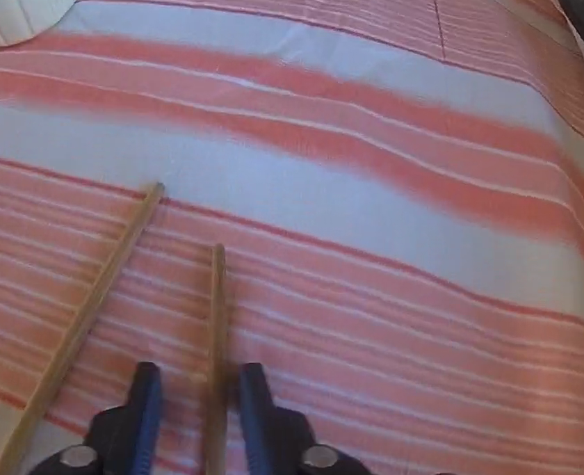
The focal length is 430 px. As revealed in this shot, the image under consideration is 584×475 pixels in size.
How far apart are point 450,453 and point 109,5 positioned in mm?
243

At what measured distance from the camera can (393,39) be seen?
188mm

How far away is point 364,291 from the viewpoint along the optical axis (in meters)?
0.136

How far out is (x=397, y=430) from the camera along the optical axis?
12.0 cm

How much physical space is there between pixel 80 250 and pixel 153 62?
3.52 inches

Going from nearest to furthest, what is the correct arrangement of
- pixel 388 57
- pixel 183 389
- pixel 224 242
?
pixel 183 389 → pixel 224 242 → pixel 388 57

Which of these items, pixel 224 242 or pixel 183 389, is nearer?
pixel 183 389

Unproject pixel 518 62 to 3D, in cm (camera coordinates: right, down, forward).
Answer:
(12.6, -9.2, 19.2)

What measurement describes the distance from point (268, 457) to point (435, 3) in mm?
238

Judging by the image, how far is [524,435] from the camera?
0.401 feet

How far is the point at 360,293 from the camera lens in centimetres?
13.6

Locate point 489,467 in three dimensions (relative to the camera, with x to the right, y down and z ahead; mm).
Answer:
(71, 73, 117)

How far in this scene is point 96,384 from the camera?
113 millimetres

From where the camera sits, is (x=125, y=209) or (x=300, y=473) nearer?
(x=300, y=473)

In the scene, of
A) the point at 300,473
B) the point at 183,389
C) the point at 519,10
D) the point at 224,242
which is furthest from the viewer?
the point at 519,10

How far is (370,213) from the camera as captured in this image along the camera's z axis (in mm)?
148

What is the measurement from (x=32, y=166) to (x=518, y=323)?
19.0 cm

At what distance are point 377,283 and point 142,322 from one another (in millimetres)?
76

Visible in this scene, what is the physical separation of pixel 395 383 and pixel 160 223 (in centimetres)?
9.2

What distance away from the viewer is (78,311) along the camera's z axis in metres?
0.121

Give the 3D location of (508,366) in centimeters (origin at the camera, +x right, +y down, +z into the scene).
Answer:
(7.8, 4.3, 13.2)

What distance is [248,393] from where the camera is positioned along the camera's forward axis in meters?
0.104

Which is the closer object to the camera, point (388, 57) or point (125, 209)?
point (125, 209)
